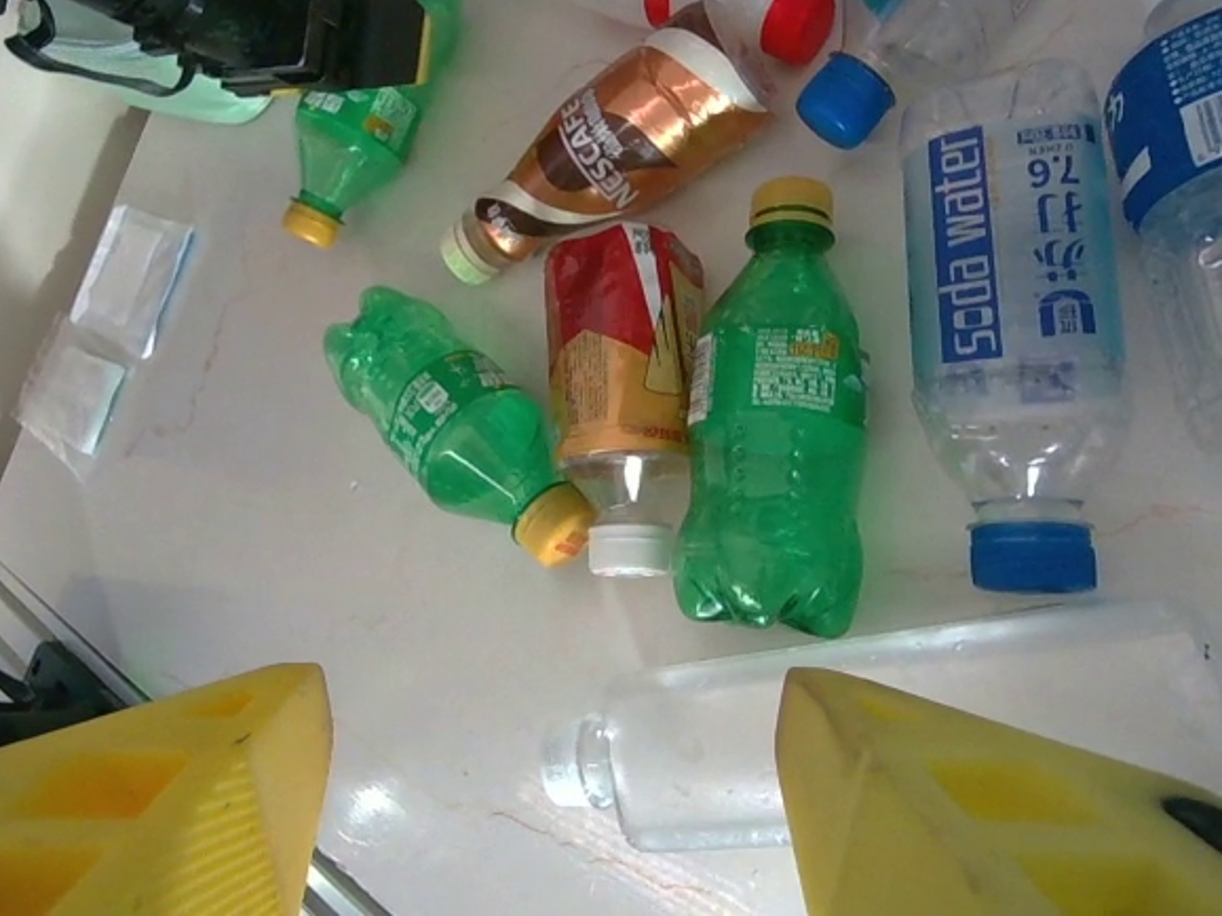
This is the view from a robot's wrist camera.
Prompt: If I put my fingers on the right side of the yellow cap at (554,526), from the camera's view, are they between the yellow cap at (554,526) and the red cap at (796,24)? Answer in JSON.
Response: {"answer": "yes"}

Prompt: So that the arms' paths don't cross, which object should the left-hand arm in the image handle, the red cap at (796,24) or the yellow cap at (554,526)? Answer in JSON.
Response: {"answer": "the yellow cap"}

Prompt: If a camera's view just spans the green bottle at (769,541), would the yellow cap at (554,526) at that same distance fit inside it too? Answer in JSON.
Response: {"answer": "yes"}

